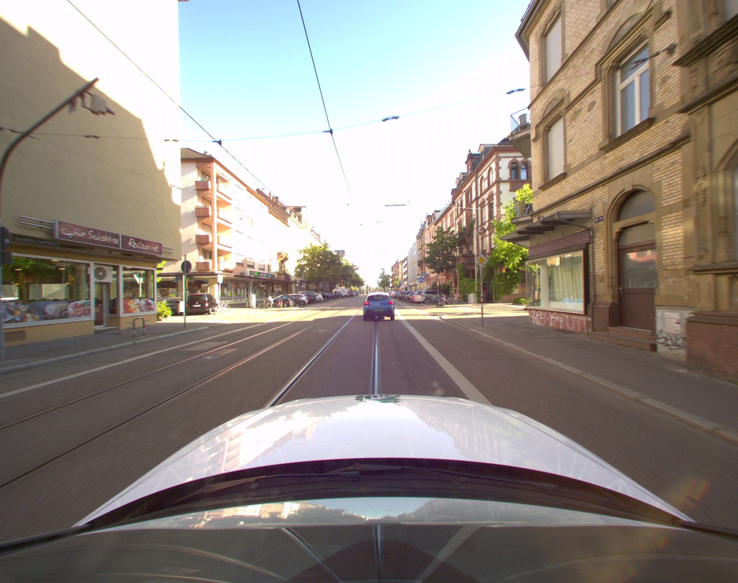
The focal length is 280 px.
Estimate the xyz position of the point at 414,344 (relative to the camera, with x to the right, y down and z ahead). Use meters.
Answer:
(1.14, 1.52, 7.86)

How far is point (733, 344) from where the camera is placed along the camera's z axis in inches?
167

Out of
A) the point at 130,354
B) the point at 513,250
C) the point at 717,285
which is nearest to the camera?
the point at 717,285

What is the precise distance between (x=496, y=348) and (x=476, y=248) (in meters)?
29.5

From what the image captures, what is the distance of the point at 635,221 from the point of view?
7.22 meters

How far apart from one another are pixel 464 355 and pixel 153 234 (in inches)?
576

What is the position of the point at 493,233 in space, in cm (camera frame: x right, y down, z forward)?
(1311, -612, 3039)

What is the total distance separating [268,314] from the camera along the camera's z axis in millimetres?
21103

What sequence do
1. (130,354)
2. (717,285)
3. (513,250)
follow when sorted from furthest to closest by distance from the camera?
(513,250) > (130,354) > (717,285)

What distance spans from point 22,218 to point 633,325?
57.7ft

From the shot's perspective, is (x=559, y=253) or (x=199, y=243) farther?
(x=199, y=243)

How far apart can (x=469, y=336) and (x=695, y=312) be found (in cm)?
518

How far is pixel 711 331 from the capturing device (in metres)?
4.49

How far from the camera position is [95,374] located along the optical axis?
551 cm

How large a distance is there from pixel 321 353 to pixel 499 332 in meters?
6.34

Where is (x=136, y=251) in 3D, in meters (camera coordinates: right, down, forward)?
(-10.12, -1.62, 11.77)

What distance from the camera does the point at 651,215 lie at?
6.76 metres

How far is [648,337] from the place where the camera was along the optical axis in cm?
673

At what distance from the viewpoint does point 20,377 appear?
18.8 feet

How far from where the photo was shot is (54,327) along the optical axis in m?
9.55

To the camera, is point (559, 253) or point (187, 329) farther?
point (187, 329)

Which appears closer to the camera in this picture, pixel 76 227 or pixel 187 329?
pixel 76 227

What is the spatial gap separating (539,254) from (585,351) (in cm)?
572
